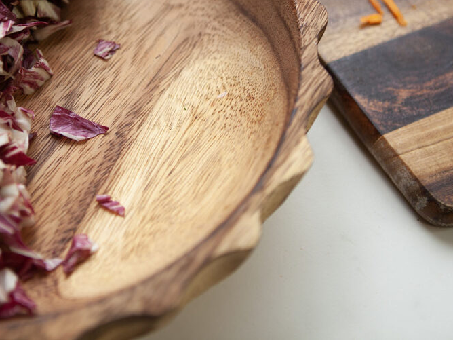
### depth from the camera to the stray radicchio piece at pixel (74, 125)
551 mm

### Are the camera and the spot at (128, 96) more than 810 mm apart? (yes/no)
no

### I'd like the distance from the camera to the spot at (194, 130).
547 mm

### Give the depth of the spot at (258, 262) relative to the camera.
554 mm

